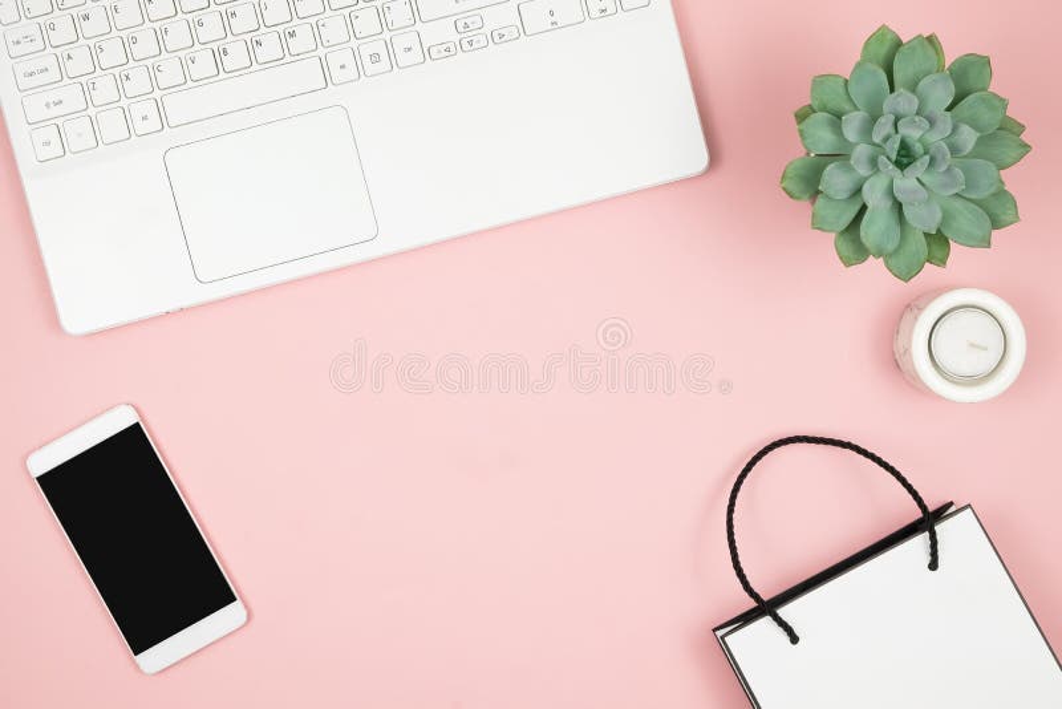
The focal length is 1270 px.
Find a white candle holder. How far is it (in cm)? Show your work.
Pixel: (961, 344)
Edge pixels: (896, 337), (1025, 351)
Size in pixels = sqrt((1025 - 896)^2 + (351 - 337)^2) = 130 px
Real size ≈ 7.1 cm
Depth = focal length * real size / size in pixels = 1270 * 7.1 / 130 = 69.4 cm
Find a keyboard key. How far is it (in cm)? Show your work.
Pixel: (243, 92)
Edge pixels: (166, 112), (323, 71)
Size in pixels = sqrt((323 - 166)^2 + (112 - 71)^2) = 162 px
Real size ≈ 9.0 cm
Depth = focal length * real size / size in pixels = 1270 * 9.0 / 162 = 70.6 cm
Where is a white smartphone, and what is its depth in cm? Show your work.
Pixel: (136, 538)
Edge pixels: (77, 429), (197, 649)
Size in pixels = sqrt((197 - 77)^2 + (649 - 429)^2) = 251 px
Real size ≈ 14.5 cm
Depth = focal length * real size / size in pixels = 1270 * 14.5 / 251 = 73.4 cm
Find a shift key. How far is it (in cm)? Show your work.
Pixel: (53, 104)
Edge pixels: (24, 110), (84, 94)
Size in pixels = sqrt((84 - 24)^2 + (110 - 94)^2) = 62 px
Real size ≈ 3.4 cm
Depth = focal length * real size / size in pixels = 1270 * 3.4 / 62 = 69.6 cm
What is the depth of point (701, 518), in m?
0.741
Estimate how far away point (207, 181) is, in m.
0.714
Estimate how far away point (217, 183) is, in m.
0.714
